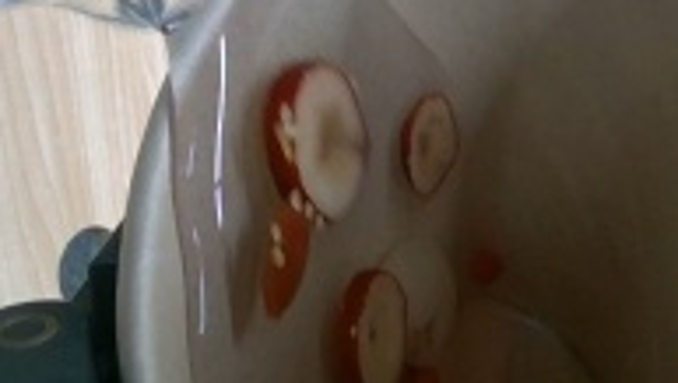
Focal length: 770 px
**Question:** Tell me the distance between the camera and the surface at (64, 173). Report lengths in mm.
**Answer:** 419

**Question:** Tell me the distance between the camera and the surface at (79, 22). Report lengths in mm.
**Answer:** 428

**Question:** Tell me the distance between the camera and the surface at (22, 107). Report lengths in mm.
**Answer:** 396

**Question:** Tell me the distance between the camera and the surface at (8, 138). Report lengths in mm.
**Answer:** 389

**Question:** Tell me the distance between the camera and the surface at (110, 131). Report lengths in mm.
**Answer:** 447

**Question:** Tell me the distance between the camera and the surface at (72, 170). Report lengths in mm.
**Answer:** 424

